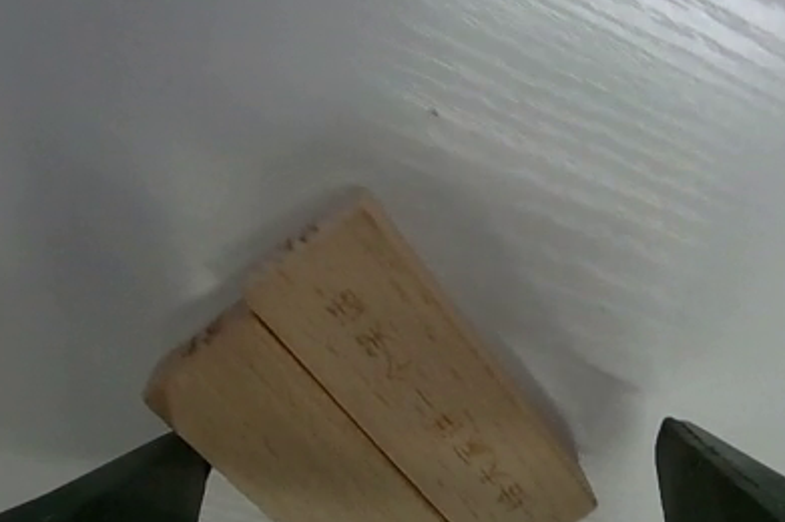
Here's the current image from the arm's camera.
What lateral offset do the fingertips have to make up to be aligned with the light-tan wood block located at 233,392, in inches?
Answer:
1.3 to the left
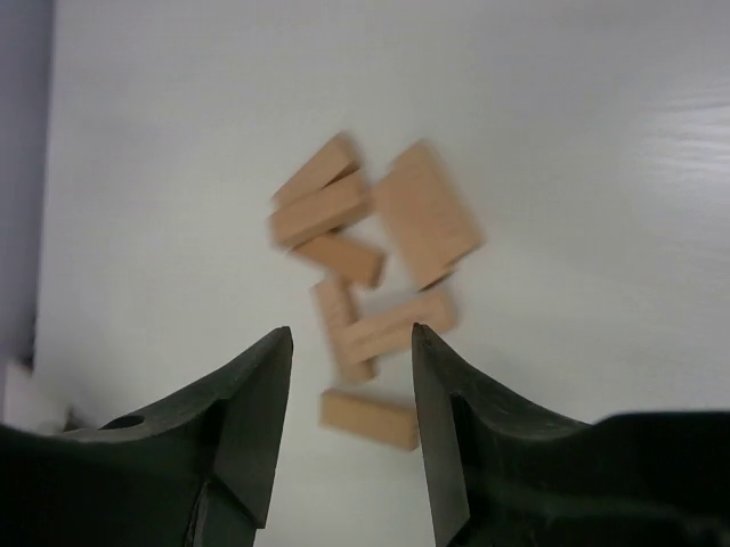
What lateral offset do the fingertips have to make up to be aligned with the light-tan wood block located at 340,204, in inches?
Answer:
0.5 to the left
